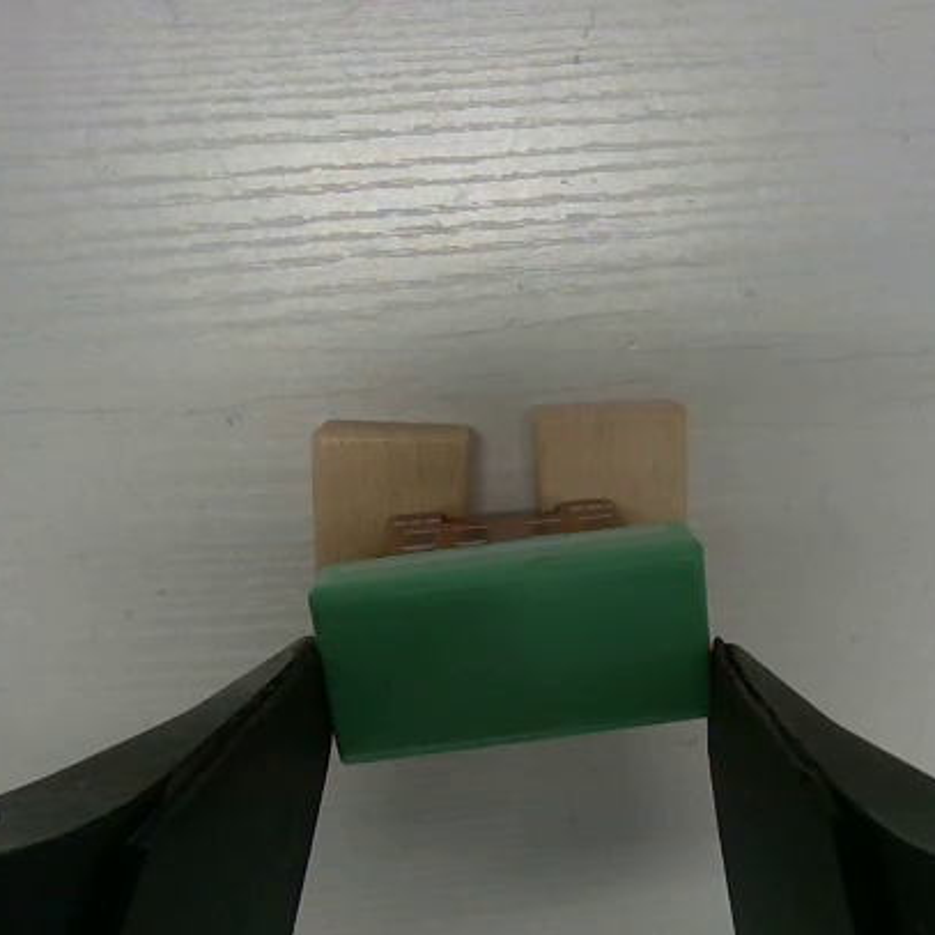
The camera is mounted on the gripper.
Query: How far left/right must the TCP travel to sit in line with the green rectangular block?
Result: 0.4 cm right.
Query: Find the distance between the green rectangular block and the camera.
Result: I'd estimate 13.9 cm.
